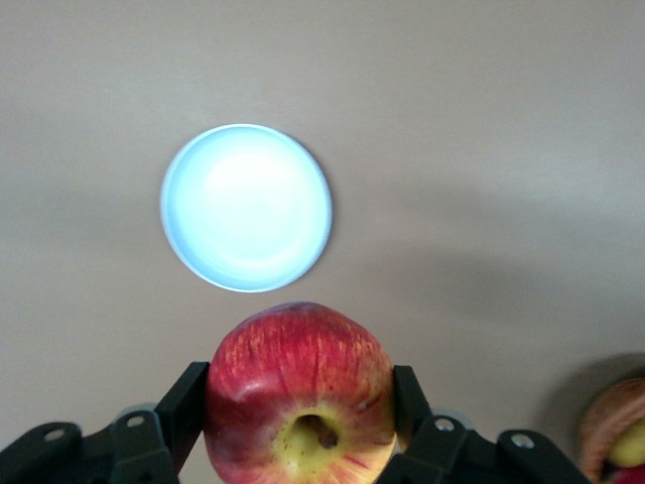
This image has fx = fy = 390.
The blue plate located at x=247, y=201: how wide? About 20.3 centimetres
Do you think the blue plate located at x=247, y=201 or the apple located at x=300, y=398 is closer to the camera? The apple
